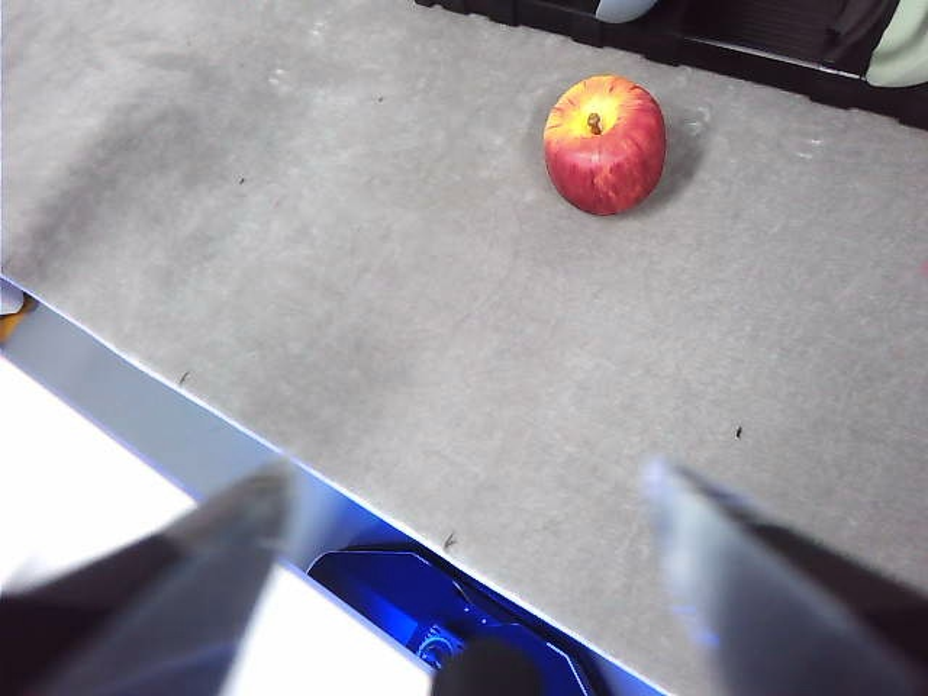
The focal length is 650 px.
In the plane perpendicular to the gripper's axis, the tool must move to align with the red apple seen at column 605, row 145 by 2.8in to the right and 1.8in up.
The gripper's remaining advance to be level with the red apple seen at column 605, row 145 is 10.0in.
